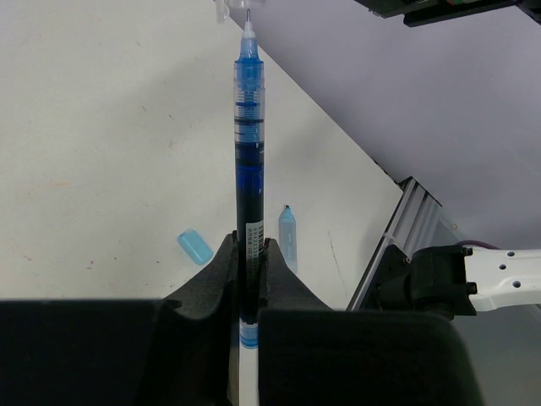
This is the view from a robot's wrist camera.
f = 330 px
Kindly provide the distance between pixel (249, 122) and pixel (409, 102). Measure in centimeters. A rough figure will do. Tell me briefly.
Roughly 57 centimetres in a straight line.
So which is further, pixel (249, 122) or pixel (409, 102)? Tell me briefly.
The more distant is pixel (409, 102).
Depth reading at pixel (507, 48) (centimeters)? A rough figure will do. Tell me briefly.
Roughly 47 centimetres from the viewpoint.
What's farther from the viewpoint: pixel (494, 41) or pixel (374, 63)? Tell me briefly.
I'd go with pixel (374, 63).
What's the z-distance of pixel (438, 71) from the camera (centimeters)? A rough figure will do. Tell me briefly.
Depth: 54 centimetres.
